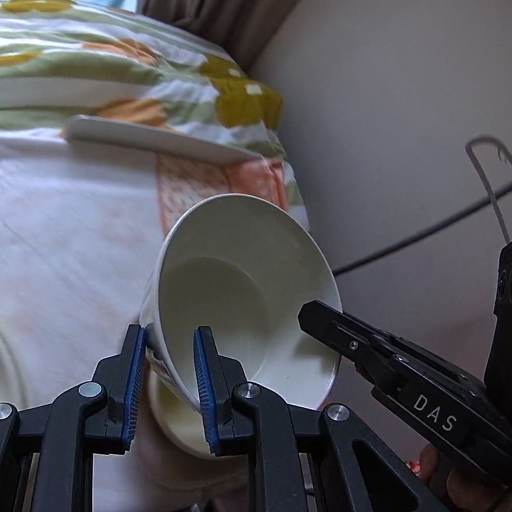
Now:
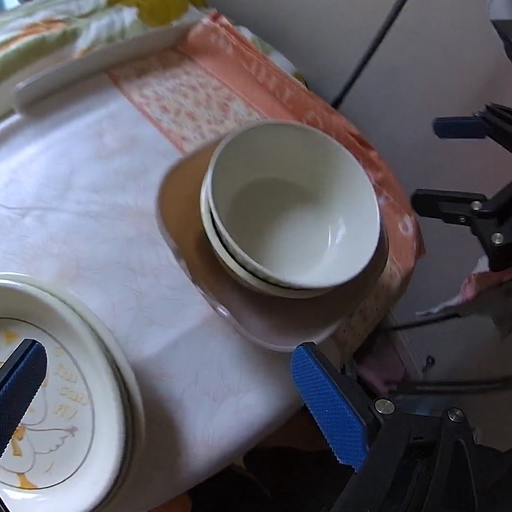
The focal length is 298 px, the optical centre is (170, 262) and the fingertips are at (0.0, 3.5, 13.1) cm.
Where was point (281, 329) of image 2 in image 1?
[167, 469]
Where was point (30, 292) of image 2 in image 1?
out of view
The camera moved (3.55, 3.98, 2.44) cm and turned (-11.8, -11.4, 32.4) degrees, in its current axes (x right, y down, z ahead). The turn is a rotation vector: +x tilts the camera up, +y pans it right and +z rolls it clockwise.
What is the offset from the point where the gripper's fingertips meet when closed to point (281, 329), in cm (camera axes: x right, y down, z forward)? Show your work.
In image 1: (167, 469)
Lens distortion: too large to triangulate
Estimated depth ≈ 15.9 cm
Right of the camera ≈ 6.3 cm
Down from the camera ≈ 3.8 cm
From the fingertips = (right, down, depth) − fingertips = (6.3, 3.8, 15.9) − (0.0, 3.5, 13.1) = (6.3, 0.3, 2.8) cm
Is that point where the fingertips would close? no
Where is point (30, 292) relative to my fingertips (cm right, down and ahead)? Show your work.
In image 1: out of view, so can't triangulate
Estimated depth ≈ 17.5 cm
Right of the camera ≈ -9.0 cm
Down from the camera ≈ 1.9 cm
From the fingertips = (right, down, depth) − fingertips = (-9.0, 1.9, 17.5) − (0.0, 3.5, 13.1) = (-9.0, -1.6, 4.4) cm
Is that point where the fingertips would close? no
